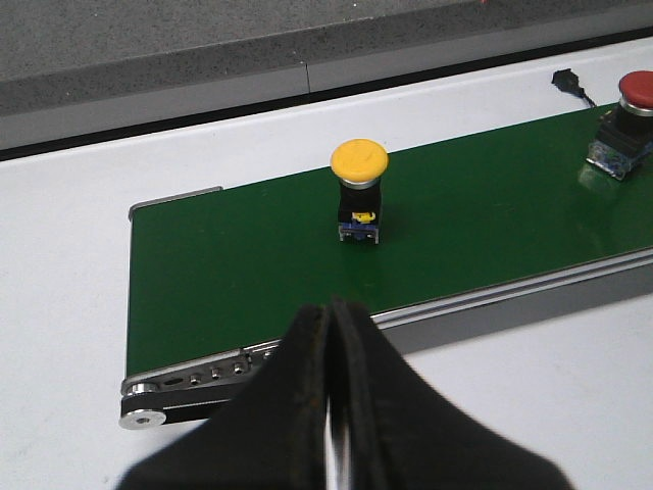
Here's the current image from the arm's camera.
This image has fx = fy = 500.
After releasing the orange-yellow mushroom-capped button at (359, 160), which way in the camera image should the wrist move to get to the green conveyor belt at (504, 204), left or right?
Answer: right
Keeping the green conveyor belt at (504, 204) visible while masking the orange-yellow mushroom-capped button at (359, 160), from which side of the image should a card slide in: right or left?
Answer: left
